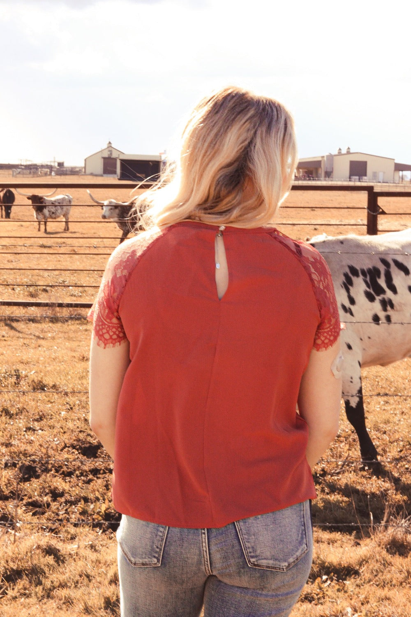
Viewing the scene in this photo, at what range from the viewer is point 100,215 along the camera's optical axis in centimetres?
2603

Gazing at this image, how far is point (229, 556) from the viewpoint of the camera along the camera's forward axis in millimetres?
1229

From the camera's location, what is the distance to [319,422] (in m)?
1.46

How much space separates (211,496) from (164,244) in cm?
55

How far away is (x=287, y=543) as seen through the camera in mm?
1266

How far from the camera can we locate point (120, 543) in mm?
1332

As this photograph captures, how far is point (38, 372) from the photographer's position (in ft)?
20.2

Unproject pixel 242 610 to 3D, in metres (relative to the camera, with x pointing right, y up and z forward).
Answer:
(0.08, -0.66, 1.27)

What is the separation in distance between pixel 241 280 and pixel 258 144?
11.7 inches

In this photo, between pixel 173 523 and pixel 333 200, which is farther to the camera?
pixel 333 200

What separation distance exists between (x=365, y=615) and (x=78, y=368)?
429cm

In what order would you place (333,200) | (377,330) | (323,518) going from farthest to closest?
(333,200) > (377,330) > (323,518)

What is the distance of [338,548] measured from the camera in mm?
3230

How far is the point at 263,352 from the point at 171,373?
200 mm

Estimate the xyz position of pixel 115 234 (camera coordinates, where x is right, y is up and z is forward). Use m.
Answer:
(-3.01, 2.47, 19.38)

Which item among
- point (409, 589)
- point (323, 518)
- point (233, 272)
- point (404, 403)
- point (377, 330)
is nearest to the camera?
point (233, 272)

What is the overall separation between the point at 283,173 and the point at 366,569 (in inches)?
96.3

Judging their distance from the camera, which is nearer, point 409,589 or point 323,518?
point 409,589

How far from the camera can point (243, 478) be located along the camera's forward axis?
1256mm

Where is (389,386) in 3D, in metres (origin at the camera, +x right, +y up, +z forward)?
(1.90, -0.81, 6.00)

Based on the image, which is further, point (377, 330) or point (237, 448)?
point (377, 330)

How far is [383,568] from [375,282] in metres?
2.07

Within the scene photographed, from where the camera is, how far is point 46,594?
2814 millimetres
